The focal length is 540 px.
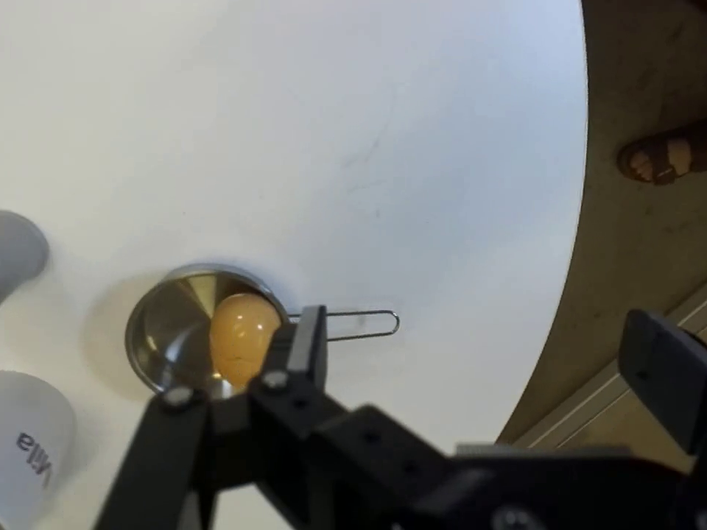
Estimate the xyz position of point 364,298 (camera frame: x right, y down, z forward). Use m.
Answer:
(0.008, 0.022, 0.355)

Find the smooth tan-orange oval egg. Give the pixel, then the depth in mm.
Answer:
[239,335], 315 mm

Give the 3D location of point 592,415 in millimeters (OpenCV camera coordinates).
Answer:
(569, 359, 1268)

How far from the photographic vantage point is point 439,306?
36.4 centimetres

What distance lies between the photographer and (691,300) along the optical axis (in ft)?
4.166

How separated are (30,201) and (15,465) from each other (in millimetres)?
144

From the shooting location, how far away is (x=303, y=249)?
0.336 m

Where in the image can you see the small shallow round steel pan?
(175, 331)

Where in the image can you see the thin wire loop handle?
[361,336]

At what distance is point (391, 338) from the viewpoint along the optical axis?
1.213ft

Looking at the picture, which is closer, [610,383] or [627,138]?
[627,138]

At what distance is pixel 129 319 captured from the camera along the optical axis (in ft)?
1.062

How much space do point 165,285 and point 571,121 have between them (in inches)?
10.35

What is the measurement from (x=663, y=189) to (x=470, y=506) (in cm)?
130.6

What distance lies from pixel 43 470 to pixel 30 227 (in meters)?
0.139

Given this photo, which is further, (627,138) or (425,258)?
(627,138)

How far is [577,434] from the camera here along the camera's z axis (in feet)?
4.192

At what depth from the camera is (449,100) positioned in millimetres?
310

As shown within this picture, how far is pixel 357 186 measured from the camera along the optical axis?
0.324 meters
